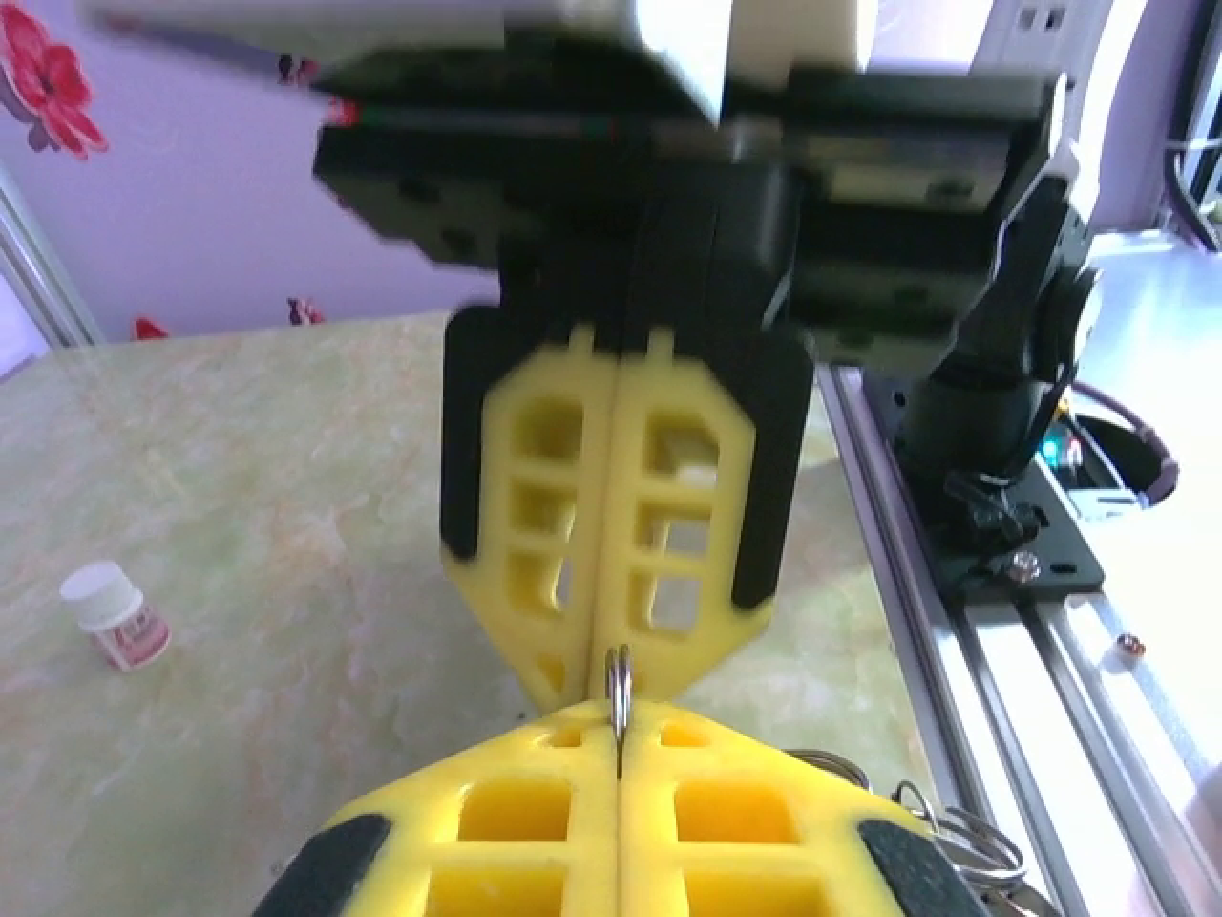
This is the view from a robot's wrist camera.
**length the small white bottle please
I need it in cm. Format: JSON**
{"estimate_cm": 5.6}

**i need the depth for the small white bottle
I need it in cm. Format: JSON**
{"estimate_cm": 35.2}

